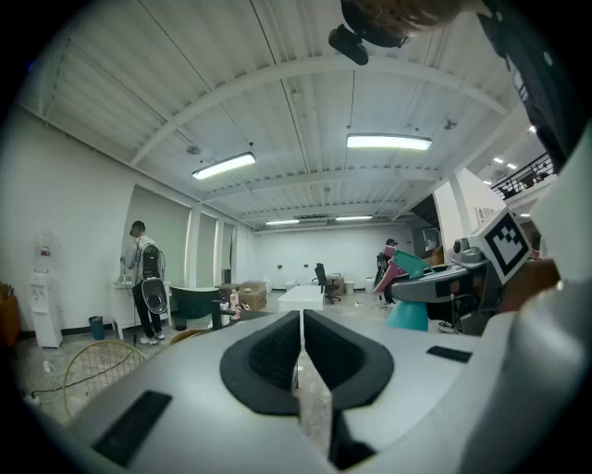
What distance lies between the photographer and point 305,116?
138.7 centimetres

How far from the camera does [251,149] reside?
75.73 inches

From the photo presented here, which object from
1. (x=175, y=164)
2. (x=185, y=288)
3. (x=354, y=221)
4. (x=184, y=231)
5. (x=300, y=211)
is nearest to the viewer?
(x=175, y=164)

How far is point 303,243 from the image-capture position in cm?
517.8

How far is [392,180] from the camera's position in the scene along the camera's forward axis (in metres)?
2.688

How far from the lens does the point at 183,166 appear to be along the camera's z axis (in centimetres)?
204.2

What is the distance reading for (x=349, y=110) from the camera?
1268 millimetres

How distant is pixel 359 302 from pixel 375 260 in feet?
6.269

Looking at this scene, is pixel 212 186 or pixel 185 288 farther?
pixel 212 186

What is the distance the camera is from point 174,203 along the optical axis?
2.590 meters

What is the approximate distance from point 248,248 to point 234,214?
1588 millimetres

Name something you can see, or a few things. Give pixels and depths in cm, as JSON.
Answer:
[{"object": "bottle", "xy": [407, 315], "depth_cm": 13.5}]

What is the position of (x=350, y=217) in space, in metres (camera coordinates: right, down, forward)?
(1.662, -0.616, 4.236)

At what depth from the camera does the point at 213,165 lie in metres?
1.765

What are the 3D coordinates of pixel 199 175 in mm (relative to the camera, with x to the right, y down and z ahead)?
(-1618, -1010, 1918)

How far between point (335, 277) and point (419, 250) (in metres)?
2.780

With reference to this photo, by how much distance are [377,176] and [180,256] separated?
4.598m

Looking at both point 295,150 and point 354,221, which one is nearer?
point 295,150
